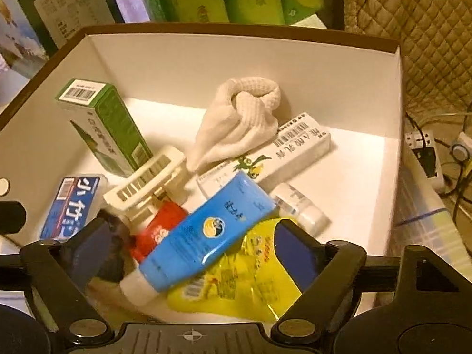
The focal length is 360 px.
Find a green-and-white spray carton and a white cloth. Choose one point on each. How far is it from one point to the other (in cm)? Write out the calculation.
Green-and-white spray carton: pixel (107, 125), depth: about 30.2 cm
White cloth: pixel (240, 116), depth: about 30.4 cm
Gap across the image: about 11.5 cm
Depth gap = 30.4 - 30.2 = 0.2 cm
Distance = sqrt(gap across the image^2 + depth gap^2) = sqrt(11.5^2 + 0.2^2) = 11.5 cm
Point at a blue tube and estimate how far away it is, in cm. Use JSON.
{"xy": [202, 235], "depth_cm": 28.0}
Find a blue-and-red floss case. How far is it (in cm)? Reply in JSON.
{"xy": [74, 206], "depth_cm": 32.6}
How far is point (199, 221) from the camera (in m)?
0.287
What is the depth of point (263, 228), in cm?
26.8
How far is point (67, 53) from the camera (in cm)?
37.7
